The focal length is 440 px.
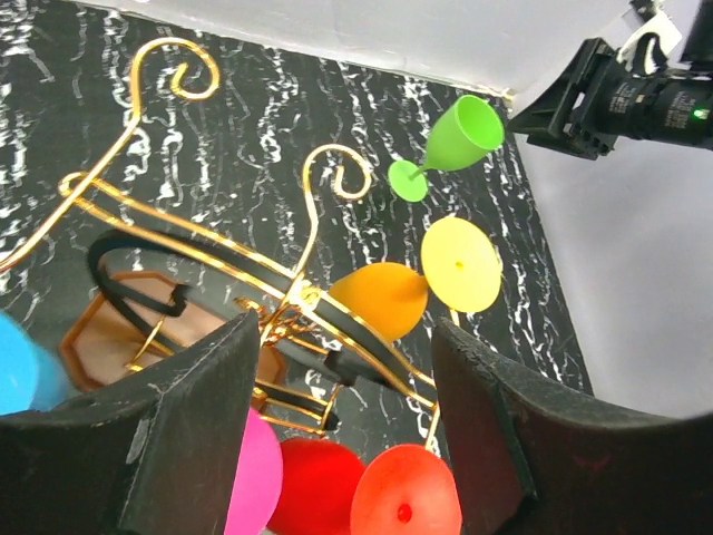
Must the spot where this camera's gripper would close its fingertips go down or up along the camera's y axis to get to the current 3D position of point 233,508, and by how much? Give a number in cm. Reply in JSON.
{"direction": "down", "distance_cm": 9.4}

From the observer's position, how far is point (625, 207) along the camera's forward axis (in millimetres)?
735

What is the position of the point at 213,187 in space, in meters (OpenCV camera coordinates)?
(-0.169, -0.103, 0.546)

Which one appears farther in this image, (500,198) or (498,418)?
(500,198)

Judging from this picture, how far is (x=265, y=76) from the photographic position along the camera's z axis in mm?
638

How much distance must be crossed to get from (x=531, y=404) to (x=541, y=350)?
2.402 feet

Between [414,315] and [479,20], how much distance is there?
592 mm

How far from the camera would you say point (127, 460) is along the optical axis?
6.3 centimetres

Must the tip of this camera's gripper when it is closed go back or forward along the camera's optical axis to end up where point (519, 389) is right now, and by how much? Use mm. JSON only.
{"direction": "back", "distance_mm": 65}

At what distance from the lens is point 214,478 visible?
0.337ft

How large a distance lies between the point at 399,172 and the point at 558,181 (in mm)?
355

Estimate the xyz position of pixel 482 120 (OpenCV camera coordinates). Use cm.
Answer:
(18.3, -20.4, 59.3)

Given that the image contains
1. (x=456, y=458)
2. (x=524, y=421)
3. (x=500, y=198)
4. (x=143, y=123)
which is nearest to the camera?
(x=524, y=421)

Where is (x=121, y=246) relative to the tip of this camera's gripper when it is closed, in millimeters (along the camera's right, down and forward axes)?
(-136, -33, 115)

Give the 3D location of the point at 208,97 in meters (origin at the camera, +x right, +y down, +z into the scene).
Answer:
(-0.187, -0.232, 0.582)

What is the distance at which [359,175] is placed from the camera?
2.179 ft

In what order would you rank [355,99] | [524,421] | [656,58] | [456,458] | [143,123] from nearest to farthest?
[524,421] → [456,458] → [656,58] → [143,123] → [355,99]

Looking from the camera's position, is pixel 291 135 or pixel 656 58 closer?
pixel 656 58

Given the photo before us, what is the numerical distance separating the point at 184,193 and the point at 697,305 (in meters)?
0.750

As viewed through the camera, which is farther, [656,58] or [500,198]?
[500,198]

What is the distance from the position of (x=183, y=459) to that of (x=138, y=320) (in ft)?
1.198

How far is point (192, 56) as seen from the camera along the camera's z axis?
589 mm

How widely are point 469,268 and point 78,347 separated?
374 mm

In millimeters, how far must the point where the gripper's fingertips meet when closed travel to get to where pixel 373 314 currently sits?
241

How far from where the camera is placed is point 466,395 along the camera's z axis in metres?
0.104

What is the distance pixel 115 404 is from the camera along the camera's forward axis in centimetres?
7.3

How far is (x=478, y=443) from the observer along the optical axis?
0.307 feet
